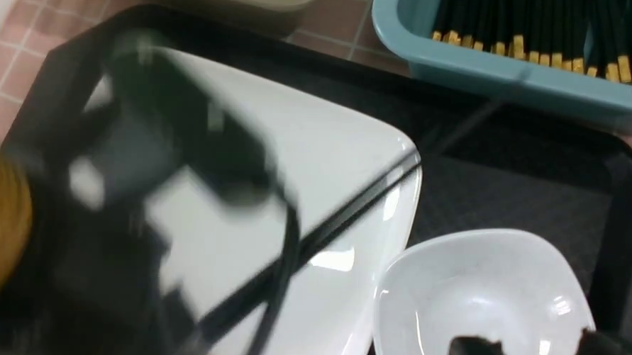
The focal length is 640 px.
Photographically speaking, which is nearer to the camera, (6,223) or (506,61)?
(6,223)

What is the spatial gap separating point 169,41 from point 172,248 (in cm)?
15.9

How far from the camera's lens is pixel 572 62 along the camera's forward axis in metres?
0.457

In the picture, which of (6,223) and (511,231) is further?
(511,231)

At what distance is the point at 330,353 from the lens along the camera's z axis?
0.400 m

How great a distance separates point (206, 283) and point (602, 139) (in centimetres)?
28.1

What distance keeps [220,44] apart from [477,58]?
0.640ft

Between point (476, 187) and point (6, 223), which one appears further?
point (476, 187)

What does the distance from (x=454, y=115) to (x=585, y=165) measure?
0.093m

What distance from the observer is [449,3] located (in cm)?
48.5

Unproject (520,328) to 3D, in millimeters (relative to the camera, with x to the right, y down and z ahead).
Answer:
(127, 94, 399)

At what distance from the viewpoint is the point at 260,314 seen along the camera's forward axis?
40.8 centimetres

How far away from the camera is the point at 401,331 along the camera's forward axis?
40.0cm

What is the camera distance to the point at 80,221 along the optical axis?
0.635 ft

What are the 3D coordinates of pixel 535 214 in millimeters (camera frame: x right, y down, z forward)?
(146, 25, 433)

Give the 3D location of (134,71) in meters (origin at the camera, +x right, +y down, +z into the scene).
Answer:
(-0.064, -0.037, 0.229)

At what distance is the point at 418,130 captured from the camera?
45.6 cm

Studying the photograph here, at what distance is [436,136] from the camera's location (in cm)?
45.4

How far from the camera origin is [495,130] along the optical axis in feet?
1.489

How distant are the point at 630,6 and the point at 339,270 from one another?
0.284 metres

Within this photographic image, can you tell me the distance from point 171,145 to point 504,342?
272mm
